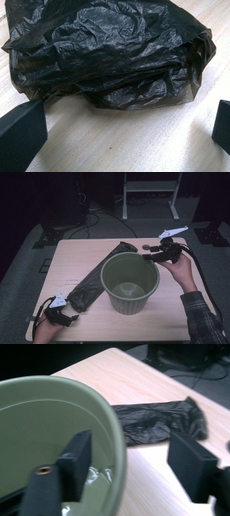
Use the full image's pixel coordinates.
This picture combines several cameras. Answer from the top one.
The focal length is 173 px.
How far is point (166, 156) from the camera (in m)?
0.094
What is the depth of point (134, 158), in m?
0.093
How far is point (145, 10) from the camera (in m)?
0.073
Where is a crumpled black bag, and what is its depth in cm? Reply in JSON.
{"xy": [104, 54], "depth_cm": 6.8}
